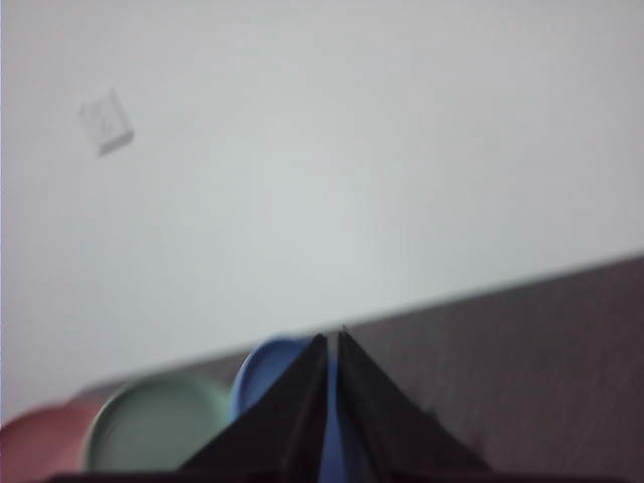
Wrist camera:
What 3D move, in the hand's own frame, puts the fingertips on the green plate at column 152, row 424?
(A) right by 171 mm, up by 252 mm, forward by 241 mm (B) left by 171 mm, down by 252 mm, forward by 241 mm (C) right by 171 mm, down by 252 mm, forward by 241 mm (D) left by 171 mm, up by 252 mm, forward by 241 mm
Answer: B
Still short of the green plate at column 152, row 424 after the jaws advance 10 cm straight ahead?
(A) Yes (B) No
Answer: A
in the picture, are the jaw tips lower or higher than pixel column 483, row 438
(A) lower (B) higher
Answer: B
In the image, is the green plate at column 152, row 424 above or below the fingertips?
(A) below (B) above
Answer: A
